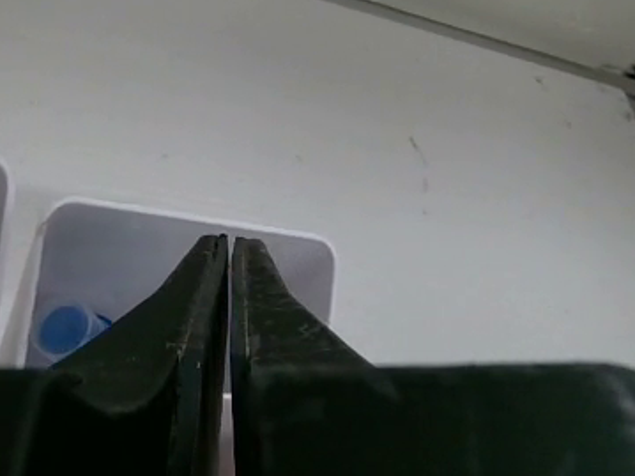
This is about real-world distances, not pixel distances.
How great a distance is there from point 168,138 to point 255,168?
0.053m

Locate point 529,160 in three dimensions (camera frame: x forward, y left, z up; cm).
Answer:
(53.2, -15.9, 5.9)

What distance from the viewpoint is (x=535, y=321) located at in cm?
45.6

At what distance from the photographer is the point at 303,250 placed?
228 mm

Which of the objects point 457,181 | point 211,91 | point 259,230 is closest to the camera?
point 259,230

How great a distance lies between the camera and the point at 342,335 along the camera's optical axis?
380 mm

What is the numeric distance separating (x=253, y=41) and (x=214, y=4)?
1.43 inches

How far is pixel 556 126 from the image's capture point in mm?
569

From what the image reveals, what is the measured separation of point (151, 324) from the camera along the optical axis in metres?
0.094

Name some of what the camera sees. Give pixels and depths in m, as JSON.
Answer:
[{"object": "blue-capped glue bottle", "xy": [68, 328], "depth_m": 0.188}]

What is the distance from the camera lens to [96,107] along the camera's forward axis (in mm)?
365

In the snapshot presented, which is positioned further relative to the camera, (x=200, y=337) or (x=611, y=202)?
(x=611, y=202)

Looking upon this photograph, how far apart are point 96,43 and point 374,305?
8.61 inches

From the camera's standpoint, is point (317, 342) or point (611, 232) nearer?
point (317, 342)

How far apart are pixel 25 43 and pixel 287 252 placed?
22.9 centimetres

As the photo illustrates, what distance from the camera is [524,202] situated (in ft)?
1.656

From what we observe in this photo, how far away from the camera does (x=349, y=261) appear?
40.4cm

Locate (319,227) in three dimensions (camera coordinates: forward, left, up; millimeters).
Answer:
(404, 0, 7)
